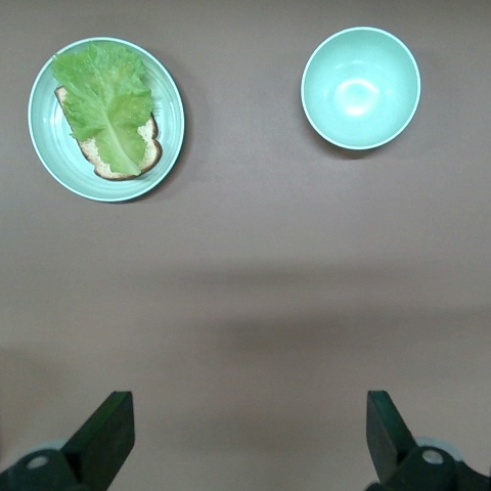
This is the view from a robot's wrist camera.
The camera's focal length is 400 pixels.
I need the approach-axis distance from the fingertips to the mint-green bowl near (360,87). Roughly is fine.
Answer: That'd be 35 cm.
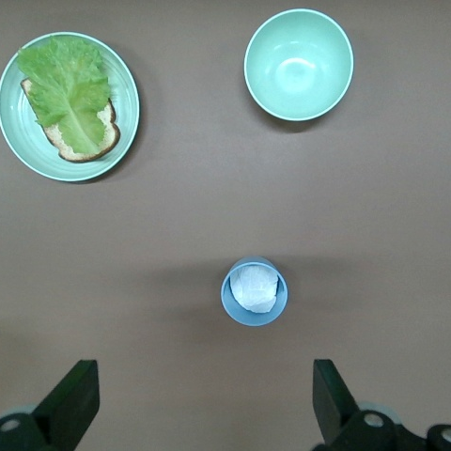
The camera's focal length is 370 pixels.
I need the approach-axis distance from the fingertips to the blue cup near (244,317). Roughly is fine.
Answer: That'd be 30 cm.
